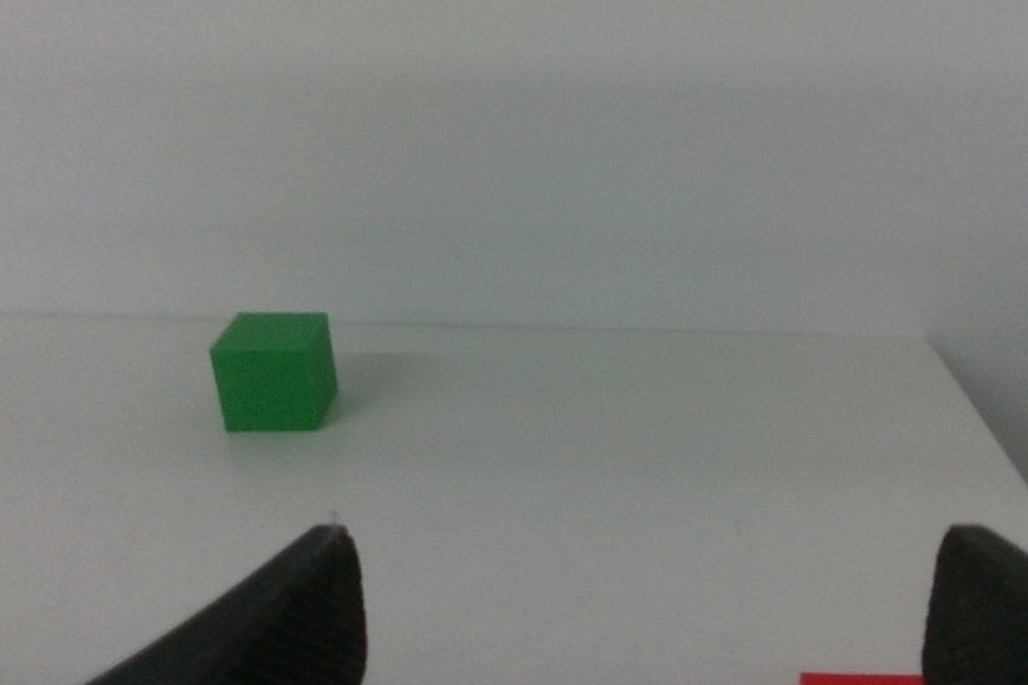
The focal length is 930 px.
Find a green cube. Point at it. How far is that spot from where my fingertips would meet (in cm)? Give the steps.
Where the fingertips would meet: at (649, 594), depth: about 11.9 cm
Green cube: at (271, 351), depth: about 50.2 cm
Ahead = object depth - fingertip depth = 50.2 - 11.9 = 38.3 cm
Right of the fingertips: about -18.2 cm
Down from the fingertips: about -2.9 cm
Straight-line distance = sqrt(ahead^2 + right^2 + down^2) = sqrt(38.3^2 + (-18.2)^2 + (-2.9)^2) = 42.5 cm
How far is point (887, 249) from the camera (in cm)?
63.3
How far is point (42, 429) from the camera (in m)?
0.495
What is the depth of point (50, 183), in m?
0.616
